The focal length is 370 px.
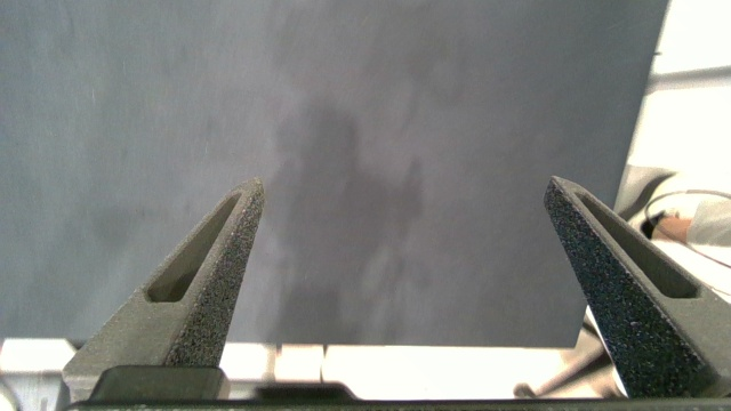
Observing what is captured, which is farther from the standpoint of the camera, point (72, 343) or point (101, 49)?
point (72, 343)

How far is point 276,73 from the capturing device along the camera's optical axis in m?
0.274

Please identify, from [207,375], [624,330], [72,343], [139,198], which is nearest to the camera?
[207,375]

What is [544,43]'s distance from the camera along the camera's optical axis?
0.298 meters

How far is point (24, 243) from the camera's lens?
0.278 meters

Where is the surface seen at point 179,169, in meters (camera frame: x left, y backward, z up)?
(0.145, -0.281, 0.028)

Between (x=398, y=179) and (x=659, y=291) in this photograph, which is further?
(x=398, y=179)

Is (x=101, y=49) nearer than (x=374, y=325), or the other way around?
(x=101, y=49)

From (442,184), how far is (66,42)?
290mm

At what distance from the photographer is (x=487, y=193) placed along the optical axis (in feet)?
1.062

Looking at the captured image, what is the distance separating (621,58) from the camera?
311 millimetres

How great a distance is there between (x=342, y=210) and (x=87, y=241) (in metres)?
0.198

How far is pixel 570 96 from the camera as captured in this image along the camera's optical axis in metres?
0.312

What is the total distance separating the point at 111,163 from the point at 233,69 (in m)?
0.115

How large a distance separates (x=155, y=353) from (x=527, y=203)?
32.2 centimetres

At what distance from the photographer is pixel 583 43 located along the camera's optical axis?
30.3cm

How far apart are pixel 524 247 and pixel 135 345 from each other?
0.333 meters

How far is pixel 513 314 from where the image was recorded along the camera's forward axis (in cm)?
36.0

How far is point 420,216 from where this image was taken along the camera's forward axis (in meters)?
0.320

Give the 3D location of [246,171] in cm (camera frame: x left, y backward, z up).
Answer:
(9.7, -28.9, 2.7)

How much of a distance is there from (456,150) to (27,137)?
1.041 feet

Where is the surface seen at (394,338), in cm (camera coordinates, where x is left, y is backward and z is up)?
(-2.2, -34.7, -12.4)

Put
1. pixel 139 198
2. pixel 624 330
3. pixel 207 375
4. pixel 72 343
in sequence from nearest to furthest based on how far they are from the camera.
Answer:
pixel 207 375
pixel 624 330
pixel 139 198
pixel 72 343
